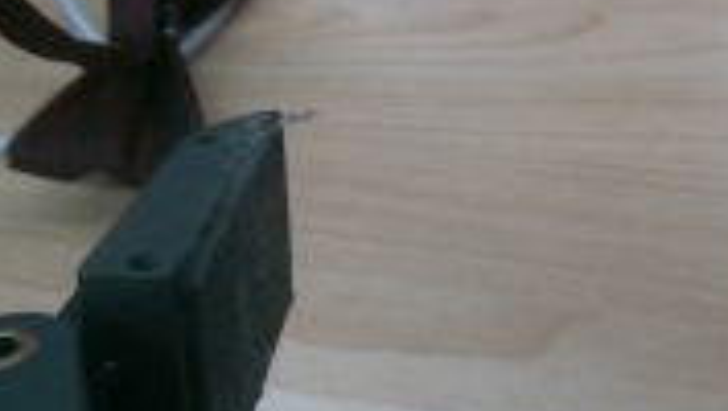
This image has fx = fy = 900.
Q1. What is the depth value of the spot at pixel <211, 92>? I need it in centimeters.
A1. Somewhere near 27.8 cm.

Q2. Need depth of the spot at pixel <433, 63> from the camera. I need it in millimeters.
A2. About 255 mm.

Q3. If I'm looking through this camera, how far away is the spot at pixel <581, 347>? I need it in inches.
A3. Roughly 7.3 in from the viewpoint.

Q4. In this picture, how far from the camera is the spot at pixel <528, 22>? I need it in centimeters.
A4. 25.3 cm or so.

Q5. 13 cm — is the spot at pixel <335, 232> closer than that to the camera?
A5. No.

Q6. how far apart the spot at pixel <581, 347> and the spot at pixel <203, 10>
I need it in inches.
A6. My estimate is 6.8 in.

